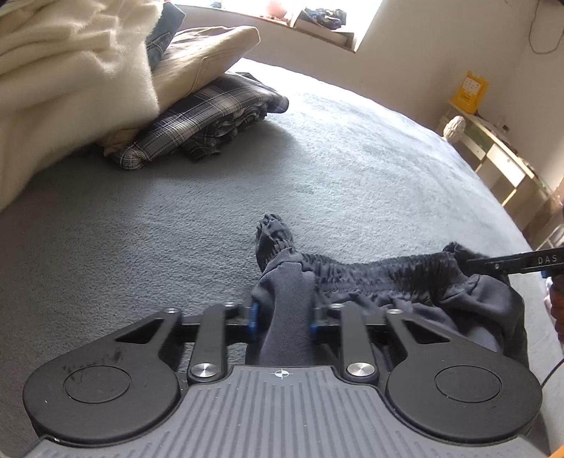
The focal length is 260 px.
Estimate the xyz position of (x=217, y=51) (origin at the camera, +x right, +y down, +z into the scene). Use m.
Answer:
(-0.078, -0.212, 0.248)

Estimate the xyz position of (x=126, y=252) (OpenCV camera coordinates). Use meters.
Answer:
(-0.107, 0.014, 0.156)

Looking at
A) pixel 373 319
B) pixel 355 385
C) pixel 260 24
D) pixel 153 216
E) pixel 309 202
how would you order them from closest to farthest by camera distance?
pixel 355 385, pixel 373 319, pixel 153 216, pixel 309 202, pixel 260 24

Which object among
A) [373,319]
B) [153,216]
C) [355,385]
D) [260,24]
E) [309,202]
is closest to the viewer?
[355,385]

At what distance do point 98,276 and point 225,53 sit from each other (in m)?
0.273

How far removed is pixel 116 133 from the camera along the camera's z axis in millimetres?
193

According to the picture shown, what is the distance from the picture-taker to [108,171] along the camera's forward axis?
19.6 cm

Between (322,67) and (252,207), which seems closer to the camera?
(252,207)

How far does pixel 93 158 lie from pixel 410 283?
30.4cm

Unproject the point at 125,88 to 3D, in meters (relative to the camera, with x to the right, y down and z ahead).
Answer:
(-0.134, -0.122, 0.168)

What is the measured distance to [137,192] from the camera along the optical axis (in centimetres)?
19.4

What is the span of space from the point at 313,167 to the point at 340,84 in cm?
124.7

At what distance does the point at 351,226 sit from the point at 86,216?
249mm

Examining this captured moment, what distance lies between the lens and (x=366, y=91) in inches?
51.79

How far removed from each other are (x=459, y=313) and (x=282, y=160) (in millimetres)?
251

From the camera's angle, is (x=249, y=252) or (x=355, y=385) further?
(x=249, y=252)

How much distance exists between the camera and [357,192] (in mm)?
322

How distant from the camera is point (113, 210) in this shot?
6.82 inches

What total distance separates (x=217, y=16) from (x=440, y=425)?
149.9 centimetres

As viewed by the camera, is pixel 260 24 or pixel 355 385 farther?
pixel 260 24

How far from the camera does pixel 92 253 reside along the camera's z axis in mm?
143

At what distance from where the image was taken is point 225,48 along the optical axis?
0.827 ft

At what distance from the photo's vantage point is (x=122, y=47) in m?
0.149
